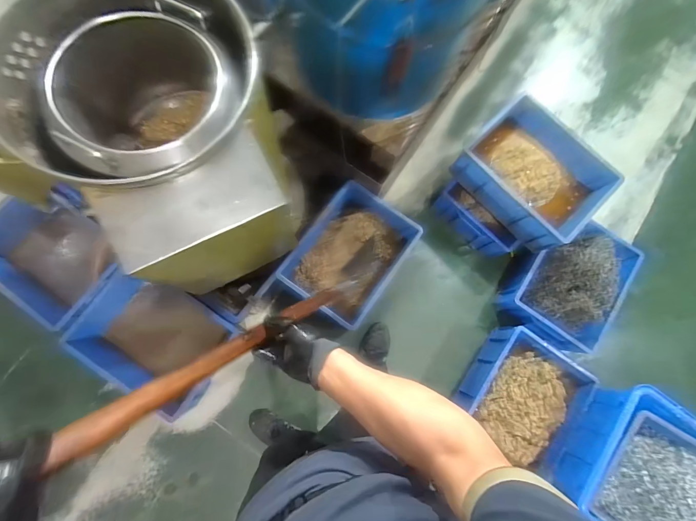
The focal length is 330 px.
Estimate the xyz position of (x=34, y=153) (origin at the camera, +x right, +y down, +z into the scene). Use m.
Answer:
(-0.592, -0.202, 0.618)

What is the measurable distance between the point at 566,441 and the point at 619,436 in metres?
0.168

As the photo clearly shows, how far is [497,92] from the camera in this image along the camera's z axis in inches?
58.04

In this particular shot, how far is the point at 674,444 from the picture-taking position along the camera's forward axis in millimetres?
994

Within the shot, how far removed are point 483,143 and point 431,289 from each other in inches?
23.93

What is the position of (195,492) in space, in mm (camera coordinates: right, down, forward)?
(-553, 838, 1182)

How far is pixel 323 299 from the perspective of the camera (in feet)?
2.508

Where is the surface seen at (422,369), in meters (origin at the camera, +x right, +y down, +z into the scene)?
(0.299, 0.440, 1.323)

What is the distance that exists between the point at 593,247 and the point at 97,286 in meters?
1.739

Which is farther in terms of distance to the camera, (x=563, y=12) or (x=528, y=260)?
(x=563, y=12)

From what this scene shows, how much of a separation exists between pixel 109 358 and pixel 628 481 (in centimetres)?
175.1

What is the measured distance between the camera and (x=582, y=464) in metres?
1.073

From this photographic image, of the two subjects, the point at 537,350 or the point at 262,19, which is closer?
the point at 262,19

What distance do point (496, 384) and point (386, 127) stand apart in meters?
0.975

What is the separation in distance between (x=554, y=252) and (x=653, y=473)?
708mm

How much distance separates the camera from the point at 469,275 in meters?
1.389

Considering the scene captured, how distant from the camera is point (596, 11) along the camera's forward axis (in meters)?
1.519

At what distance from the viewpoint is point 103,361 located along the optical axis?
117.4 cm

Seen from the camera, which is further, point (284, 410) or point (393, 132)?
point (284, 410)

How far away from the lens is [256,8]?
1.064m

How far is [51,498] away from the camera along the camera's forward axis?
42.95 inches
